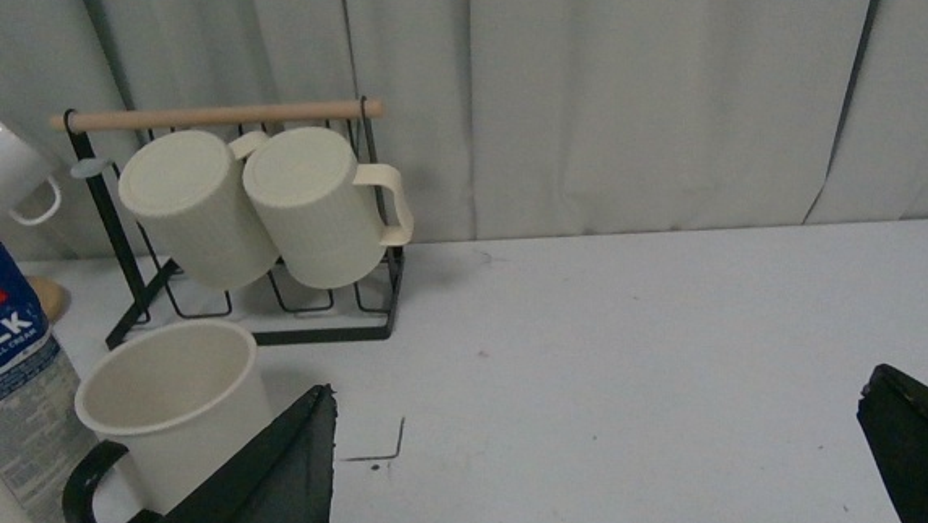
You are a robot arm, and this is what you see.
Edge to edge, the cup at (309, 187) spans 9.3 centimeters.
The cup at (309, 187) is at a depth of 41.7 centimeters.
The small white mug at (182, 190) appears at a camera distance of 41.4 centimeters.
